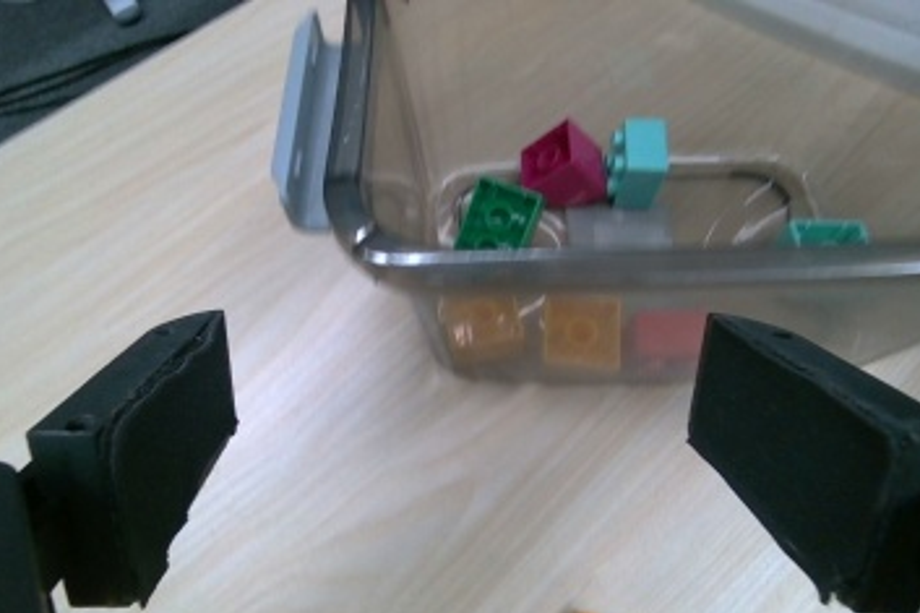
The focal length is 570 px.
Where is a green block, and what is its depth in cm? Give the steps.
Position in the image: (506, 207)
Edge pixels: (469, 211), (533, 232)
Size in pixels = √((533 − 469)² + (232 − 211)²) = 67 px
Actual size ≈ 3.3 cm
Depth = focal length × actual size ÷ size in pixels = 570 × 3.3 ÷ 67 = 28.1 cm
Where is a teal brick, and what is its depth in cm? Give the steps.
Position in the image: (639, 139)
Edge pixels: (638, 118), (638, 207)
Size in pixels = 207 − 118 = 89 px
Actual size ≈ 4.3 cm
Depth = focal length × actual size ÷ size in pixels = 570 × 4.3 ÷ 89 = 27.5 cm
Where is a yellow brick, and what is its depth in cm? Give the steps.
Position in the image: (579, 319)
Edge pixels: (546, 333), (618, 333)
Size in pixels = 618 − 546 = 72 px
Actual size ≈ 2.4 cm
Depth = focal length × actual size ÷ size in pixels = 570 × 2.4 ÷ 72 = 19.0 cm
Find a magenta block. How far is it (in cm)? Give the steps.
Position in the image: (564, 173)
Edge pixels: (564, 121), (564, 207)
Size in pixels = 207 − 121 = 86 px
Actual size ≈ 4.3 cm
Depth = focal length × actual size ÷ size in pixels = 570 × 4.3 ÷ 86 = 28.5 cm
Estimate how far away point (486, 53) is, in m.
0.27
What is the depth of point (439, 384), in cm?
26.7
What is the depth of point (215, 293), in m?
0.30
